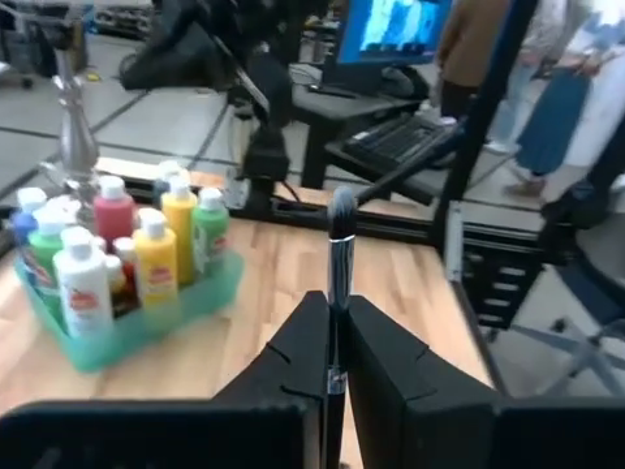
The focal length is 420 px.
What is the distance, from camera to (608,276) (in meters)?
1.324

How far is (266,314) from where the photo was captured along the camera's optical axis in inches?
23.82

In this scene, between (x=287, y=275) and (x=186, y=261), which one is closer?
(x=186, y=261)

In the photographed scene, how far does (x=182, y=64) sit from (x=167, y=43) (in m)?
0.019

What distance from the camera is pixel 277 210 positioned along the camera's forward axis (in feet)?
2.702

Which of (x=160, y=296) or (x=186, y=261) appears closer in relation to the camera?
(x=160, y=296)

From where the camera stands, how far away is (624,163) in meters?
0.738

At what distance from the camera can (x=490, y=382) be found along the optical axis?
571mm

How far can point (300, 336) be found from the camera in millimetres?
79

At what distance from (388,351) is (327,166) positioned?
38.86 inches

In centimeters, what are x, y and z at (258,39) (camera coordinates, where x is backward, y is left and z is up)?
(-34.7, 4.5, 16.1)

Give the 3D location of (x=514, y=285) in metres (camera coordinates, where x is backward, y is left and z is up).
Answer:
(-0.892, -0.421, -0.107)

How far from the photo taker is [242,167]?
2.494 ft

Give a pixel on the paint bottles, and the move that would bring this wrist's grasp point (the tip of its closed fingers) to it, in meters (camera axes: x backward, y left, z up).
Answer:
[124, 254], offset (-0.408, 0.241, -0.005)

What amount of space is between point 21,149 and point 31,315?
8.768 feet

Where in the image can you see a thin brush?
(333, 279)

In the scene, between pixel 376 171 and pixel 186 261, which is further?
pixel 376 171

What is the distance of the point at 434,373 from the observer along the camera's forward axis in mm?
66

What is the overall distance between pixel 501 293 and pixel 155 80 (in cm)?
81.5
